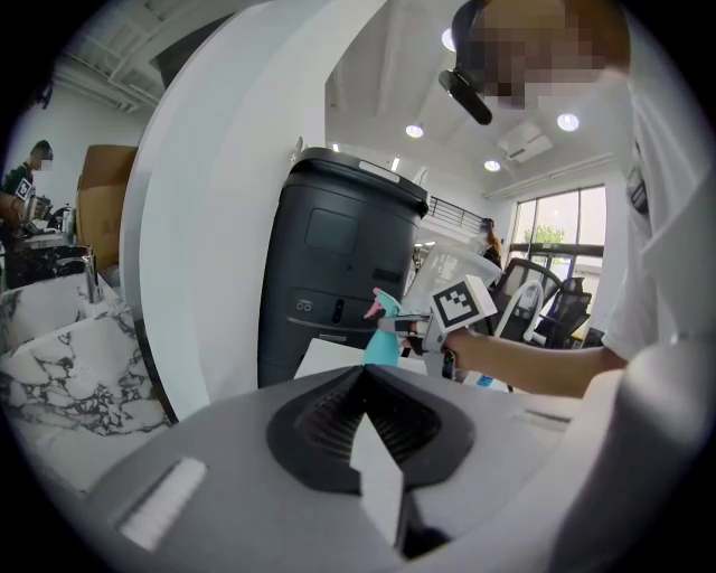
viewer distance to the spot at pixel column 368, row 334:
61.7 cm.
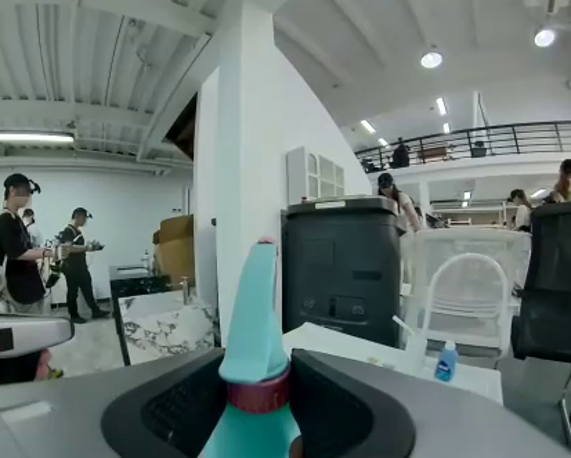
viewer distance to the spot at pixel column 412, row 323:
84.0 cm.
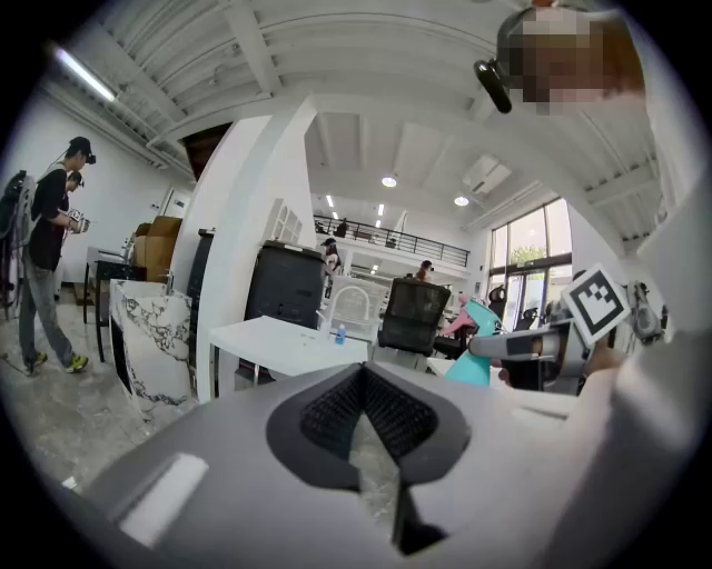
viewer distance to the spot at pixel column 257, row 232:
102.0 cm.
